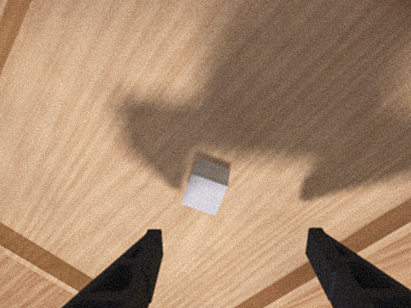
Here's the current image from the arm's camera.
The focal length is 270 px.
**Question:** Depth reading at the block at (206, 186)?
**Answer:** roughly 12.9 cm

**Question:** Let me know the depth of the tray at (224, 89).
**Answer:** roughly 12.4 cm

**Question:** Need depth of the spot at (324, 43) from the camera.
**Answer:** roughly 10.9 cm

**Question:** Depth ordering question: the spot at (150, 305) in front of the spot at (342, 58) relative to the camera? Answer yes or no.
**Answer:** no

